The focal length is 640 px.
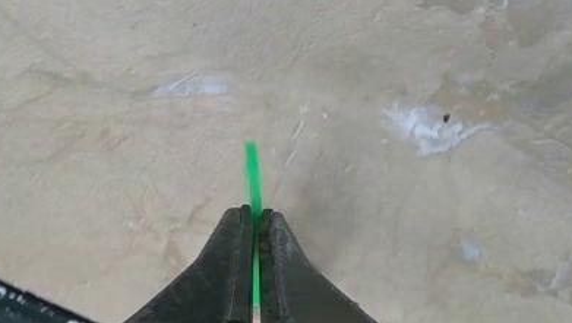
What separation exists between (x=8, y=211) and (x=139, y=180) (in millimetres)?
56

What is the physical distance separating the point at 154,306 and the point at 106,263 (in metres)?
0.152

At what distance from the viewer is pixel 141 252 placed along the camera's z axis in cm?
22.7

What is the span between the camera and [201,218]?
0.705 feet

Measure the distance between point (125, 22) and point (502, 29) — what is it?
103 millimetres

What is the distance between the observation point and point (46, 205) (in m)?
0.222

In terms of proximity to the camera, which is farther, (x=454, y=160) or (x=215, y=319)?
(x=454, y=160)

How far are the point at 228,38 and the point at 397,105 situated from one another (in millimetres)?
51

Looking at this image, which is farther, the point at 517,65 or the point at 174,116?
the point at 174,116

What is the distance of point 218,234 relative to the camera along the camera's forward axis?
125 millimetres

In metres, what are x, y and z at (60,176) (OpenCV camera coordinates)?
(-0.077, 0.005, 0.214)

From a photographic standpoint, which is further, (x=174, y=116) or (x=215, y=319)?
(x=174, y=116)

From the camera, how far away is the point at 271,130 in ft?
0.628

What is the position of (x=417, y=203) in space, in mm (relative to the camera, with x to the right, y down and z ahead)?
(40, 13, 198)

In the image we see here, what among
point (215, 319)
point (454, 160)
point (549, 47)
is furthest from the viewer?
point (454, 160)

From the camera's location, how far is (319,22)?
0.171 metres

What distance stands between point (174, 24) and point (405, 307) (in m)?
0.124

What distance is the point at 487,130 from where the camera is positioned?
18.1cm

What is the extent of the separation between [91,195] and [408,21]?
0.121 metres

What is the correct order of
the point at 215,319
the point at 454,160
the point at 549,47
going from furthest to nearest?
the point at 454,160 > the point at 549,47 > the point at 215,319

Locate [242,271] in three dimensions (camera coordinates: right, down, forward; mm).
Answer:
(-7, 18, 104)

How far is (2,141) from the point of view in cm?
20.9

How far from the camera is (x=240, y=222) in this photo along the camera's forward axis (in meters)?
0.135
